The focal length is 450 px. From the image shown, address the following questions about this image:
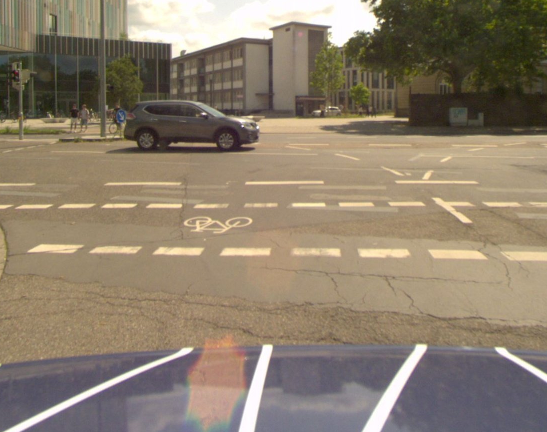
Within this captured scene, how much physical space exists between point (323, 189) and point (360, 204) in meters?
1.54

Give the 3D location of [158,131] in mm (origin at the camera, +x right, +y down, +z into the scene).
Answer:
(-3777, -2757, 14683)

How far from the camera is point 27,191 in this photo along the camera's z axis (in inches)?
359

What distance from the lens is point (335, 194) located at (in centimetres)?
888

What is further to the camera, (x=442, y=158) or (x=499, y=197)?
(x=442, y=158)

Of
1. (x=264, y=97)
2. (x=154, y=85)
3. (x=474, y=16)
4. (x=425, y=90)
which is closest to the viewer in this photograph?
(x=474, y=16)

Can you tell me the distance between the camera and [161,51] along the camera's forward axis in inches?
2278

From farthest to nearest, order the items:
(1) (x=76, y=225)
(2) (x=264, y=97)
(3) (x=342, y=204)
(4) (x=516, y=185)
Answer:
1. (2) (x=264, y=97)
2. (4) (x=516, y=185)
3. (3) (x=342, y=204)
4. (1) (x=76, y=225)

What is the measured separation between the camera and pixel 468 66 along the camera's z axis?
3173cm

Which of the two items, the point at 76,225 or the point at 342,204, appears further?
the point at 342,204

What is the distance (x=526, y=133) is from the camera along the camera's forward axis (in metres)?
29.9

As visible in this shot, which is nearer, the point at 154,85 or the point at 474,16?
the point at 474,16

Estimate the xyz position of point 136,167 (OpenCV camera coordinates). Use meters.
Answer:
(-3.62, -1.28, 11.97)

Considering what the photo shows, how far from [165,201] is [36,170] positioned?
5.90m

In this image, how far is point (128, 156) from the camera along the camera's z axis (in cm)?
1430

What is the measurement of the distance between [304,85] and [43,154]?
164 ft

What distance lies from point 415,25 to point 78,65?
42068 mm

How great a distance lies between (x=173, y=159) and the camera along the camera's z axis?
44.0 ft

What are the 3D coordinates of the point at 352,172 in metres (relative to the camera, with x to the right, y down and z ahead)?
(1.99, -1.11, 11.57)

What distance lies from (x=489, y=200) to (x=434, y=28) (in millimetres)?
23297

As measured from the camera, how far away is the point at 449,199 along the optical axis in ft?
27.7

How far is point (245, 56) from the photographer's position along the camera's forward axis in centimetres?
6260

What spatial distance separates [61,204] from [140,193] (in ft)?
4.65
